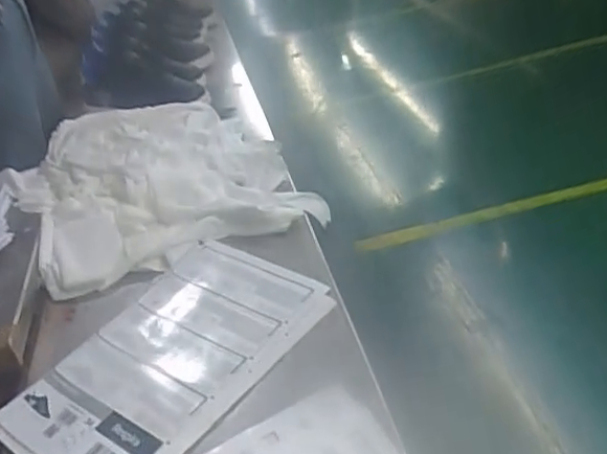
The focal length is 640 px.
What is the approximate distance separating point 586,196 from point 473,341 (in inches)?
8.66

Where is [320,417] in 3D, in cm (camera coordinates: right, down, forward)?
(1.1, 12.5, 41.9)

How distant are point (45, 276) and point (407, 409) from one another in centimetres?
35.9

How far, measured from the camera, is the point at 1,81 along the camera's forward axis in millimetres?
1234

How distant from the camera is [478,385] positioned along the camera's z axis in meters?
0.47

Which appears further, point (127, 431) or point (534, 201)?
point (534, 201)

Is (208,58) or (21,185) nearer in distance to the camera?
(21,185)

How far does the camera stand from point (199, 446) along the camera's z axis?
419mm

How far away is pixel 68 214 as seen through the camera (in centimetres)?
65.1

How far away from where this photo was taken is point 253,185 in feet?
2.21

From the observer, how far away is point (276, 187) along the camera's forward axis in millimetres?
676

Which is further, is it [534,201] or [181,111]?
[181,111]

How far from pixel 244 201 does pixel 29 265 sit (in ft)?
0.69

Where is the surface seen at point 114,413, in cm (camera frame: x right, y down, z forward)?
(-13.4, 13.3, 45.4)

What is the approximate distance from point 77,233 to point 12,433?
8.87 inches

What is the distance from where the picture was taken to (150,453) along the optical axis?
1.385 feet

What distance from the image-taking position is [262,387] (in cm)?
45.3

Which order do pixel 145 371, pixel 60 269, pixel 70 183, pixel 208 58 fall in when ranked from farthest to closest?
1. pixel 208 58
2. pixel 70 183
3. pixel 60 269
4. pixel 145 371

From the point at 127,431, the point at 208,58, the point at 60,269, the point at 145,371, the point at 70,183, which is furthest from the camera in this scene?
the point at 208,58

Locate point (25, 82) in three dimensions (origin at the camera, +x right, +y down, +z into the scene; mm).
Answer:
(-542, -283, 1240)

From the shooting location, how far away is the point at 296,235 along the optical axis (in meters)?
0.61

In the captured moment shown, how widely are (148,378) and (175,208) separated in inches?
7.69
